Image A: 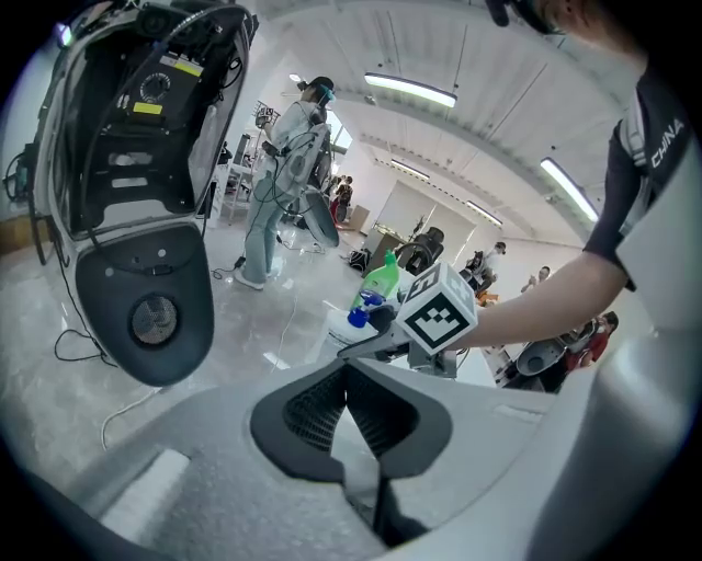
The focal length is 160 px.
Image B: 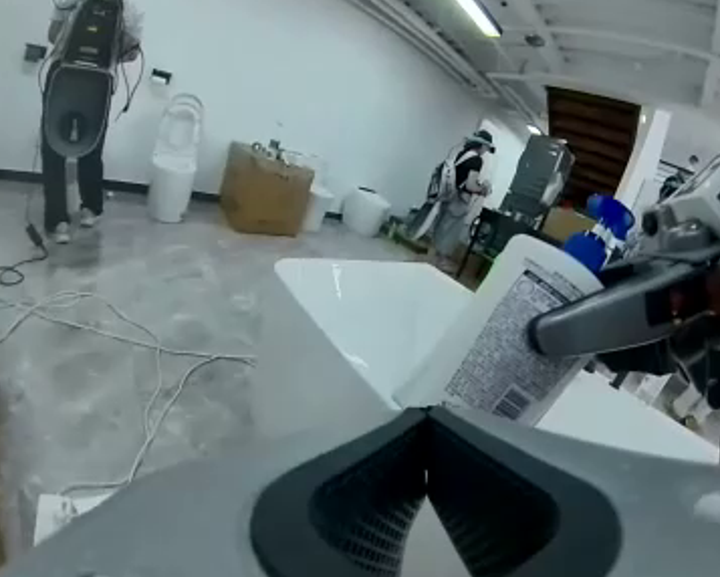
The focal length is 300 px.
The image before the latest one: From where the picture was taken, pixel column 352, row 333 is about 26.3 cm away.
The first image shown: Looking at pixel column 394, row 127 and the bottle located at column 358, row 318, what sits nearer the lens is the bottle located at column 358, row 318.
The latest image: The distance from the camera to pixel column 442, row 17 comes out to 284.6 cm.
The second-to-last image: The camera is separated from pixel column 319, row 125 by 81.6 cm.
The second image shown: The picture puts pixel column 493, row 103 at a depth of 473.5 cm.
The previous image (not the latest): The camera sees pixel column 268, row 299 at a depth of 127.5 cm.
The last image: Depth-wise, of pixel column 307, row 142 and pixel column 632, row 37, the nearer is pixel column 632, row 37.
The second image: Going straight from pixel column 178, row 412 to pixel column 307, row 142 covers 320.8 cm.
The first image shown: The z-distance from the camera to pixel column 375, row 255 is 250.6 cm.
